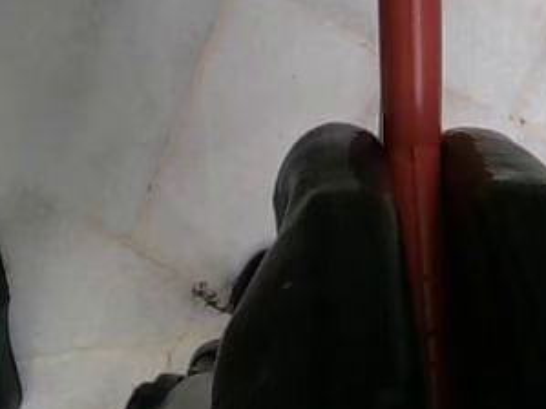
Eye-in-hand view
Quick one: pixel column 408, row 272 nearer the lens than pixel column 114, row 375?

Yes.

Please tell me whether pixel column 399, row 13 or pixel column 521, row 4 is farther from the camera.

Pixel column 521, row 4.

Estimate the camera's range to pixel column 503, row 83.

Around 24.2 inches.

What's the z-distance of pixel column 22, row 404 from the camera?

Around 25.8 inches.

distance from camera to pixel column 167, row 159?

Around 25.1 inches.

